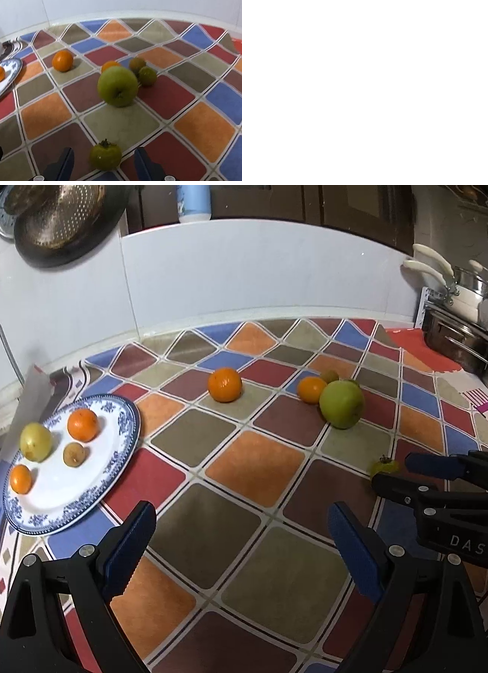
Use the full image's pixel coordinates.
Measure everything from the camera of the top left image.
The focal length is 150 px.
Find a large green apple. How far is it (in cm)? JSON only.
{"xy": [117, 85], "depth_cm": 16.2}
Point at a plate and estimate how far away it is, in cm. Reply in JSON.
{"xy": [14, 69], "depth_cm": 30.5}
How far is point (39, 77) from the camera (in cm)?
26.9
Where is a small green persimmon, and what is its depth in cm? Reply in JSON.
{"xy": [105, 156], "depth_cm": 12.7}
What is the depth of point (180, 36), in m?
0.31
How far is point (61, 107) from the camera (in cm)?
20.5
